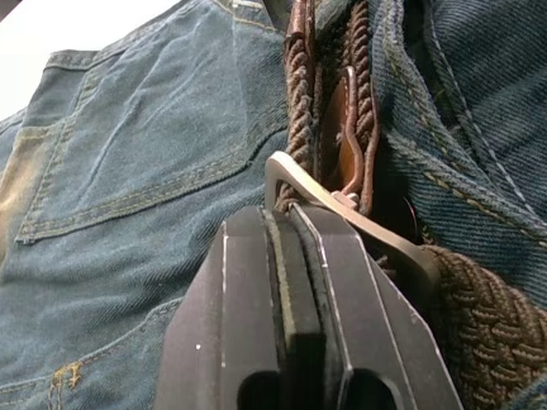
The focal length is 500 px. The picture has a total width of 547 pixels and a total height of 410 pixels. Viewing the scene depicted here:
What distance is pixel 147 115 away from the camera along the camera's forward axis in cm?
28.2

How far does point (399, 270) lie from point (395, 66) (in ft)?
0.185

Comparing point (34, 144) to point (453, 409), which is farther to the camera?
point (34, 144)

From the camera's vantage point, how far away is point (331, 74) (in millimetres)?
132

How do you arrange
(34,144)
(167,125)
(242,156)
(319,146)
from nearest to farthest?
(319,146) < (242,156) < (167,125) < (34,144)

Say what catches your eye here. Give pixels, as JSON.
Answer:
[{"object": "buckle", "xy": [341, 205]}]

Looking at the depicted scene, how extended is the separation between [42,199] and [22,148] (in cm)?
8.4

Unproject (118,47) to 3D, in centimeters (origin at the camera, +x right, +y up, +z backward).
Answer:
(-11.5, 11.6, -35.8)

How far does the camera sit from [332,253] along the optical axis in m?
0.070

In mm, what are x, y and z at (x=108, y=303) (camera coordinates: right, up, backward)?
(-70, -41, -204)

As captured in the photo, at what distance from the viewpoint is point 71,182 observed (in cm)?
28.9

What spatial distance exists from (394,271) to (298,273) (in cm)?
3.0

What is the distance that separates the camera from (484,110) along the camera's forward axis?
134mm

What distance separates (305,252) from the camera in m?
0.075

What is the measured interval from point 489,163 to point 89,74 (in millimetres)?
319

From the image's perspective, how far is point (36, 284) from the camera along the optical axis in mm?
253

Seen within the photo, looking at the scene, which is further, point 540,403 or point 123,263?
point 123,263

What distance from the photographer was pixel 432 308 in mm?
91
